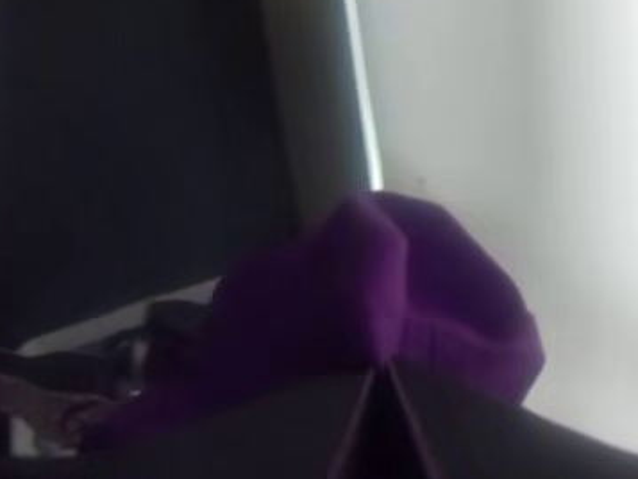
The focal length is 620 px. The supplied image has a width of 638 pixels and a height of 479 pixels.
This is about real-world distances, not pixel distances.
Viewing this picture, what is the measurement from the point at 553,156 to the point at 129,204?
2.996ft

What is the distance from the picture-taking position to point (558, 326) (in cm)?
84.7

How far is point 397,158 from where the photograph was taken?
114.5cm

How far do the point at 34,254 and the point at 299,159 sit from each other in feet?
2.464

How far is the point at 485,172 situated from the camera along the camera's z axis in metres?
0.907

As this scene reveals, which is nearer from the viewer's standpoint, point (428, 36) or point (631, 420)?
point (631, 420)

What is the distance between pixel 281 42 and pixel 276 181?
0.403 metres

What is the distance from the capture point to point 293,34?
4.627ft

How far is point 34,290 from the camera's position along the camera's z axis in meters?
1.158

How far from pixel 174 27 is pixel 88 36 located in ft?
0.725

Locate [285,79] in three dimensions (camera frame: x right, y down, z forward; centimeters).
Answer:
(-9.1, -40.8, 153.8)

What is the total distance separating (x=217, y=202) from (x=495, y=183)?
841mm

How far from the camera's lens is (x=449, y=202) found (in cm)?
102.6

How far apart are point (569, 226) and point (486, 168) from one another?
176 millimetres

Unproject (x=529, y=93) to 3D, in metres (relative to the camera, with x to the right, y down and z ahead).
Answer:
(0.277, -0.193, 0.763)

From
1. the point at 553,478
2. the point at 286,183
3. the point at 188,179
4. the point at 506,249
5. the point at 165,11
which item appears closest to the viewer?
the point at 553,478

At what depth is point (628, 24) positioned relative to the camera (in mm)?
576

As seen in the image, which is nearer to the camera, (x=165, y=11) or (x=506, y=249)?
(x=506, y=249)

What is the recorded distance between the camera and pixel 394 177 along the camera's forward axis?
1.179 m

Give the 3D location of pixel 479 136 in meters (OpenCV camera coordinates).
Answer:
(0.241, -0.155, 0.892)

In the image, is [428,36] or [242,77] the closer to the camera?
[428,36]

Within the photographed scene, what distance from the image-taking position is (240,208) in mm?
1639

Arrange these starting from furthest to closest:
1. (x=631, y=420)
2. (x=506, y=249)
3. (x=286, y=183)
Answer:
(x=286, y=183), (x=506, y=249), (x=631, y=420)
